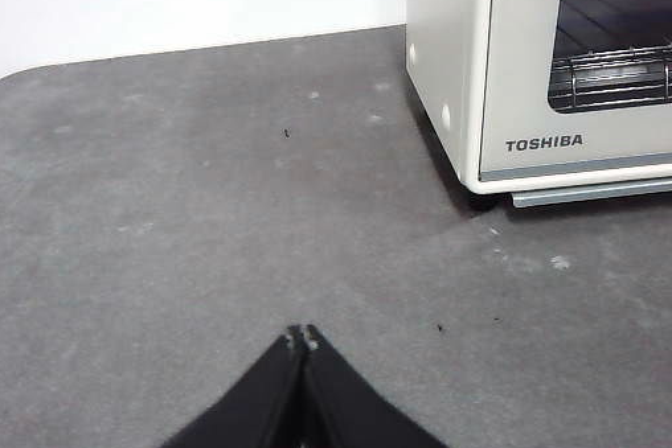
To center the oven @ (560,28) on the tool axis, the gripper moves 0.126 m right and 0.058 m up.
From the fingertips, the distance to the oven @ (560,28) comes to 0.248 m.
